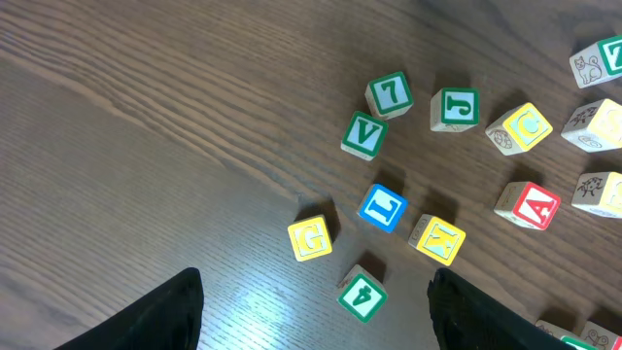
**Still short of the yellow-faced cube at pixel x=309, y=237 after the jaws advance 200 mm straight ahead?
a. Yes b. No**
b.

**Work out how far the green-lettered cube at pixel x=363, y=137 is from the camera's viewpoint.
a. 136 mm b. 257 mm**
b.

**Is the gripper's aim off the yellow-faced cube at pixel x=309, y=237 by no more than 50 mm?
a. Yes b. No**
b.

**Compared with the jaws, is the block at pixel x=521, y=127 on the left or the right?
a. right b. left**
a.

